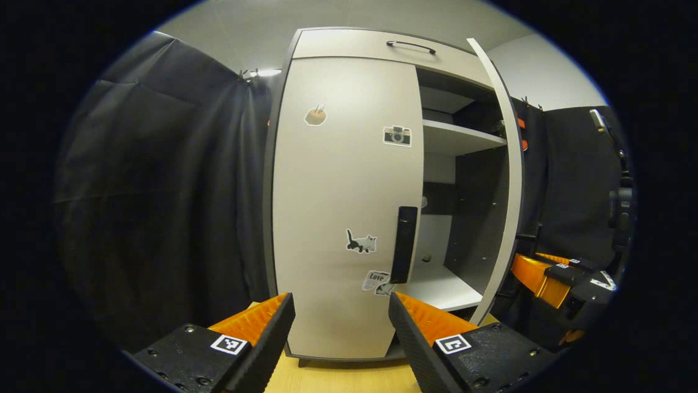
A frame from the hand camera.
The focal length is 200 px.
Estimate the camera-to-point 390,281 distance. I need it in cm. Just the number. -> 29.4
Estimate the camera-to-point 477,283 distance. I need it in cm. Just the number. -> 41.8
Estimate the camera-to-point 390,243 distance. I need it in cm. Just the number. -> 32.2
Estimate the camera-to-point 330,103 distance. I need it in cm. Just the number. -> 30.7
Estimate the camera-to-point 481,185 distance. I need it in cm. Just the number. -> 46.3
